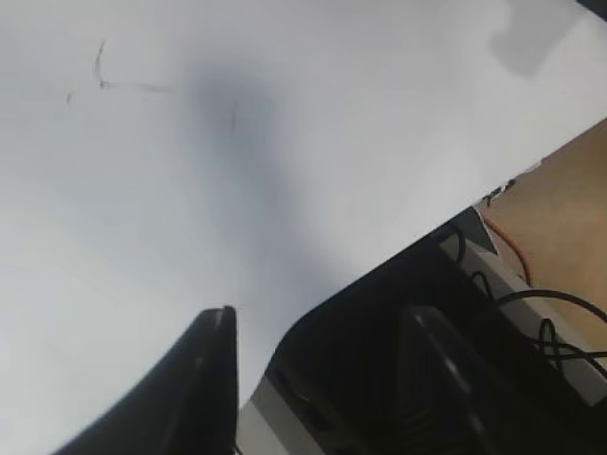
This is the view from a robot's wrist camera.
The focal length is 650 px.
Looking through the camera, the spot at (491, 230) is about 1217 millimetres away.
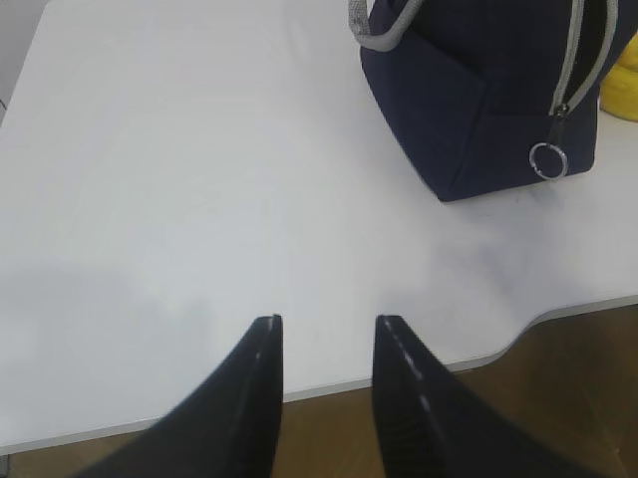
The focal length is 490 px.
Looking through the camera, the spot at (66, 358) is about 348 millimetres away.
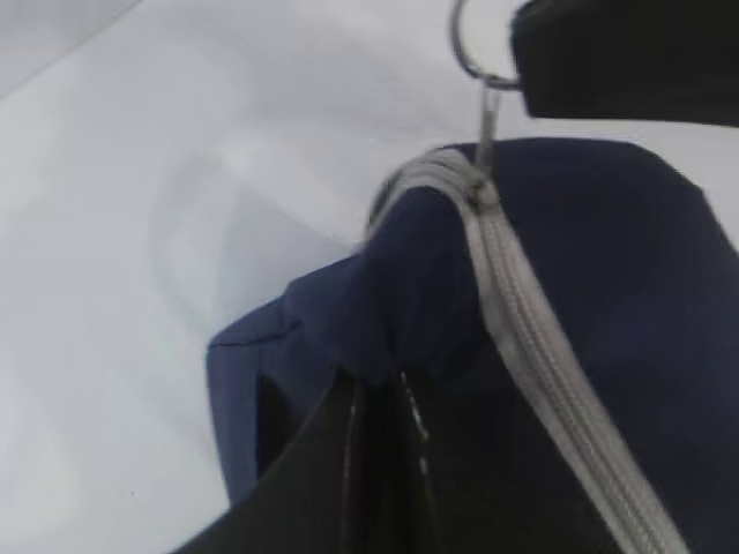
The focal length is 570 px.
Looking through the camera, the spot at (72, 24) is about 393 millimetres away.
